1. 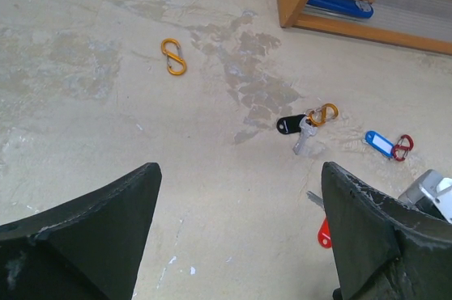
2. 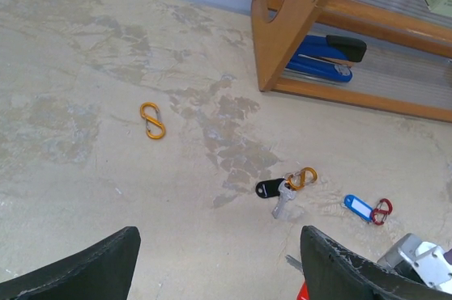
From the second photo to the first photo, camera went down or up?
Down.

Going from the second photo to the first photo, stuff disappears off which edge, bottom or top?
Top.

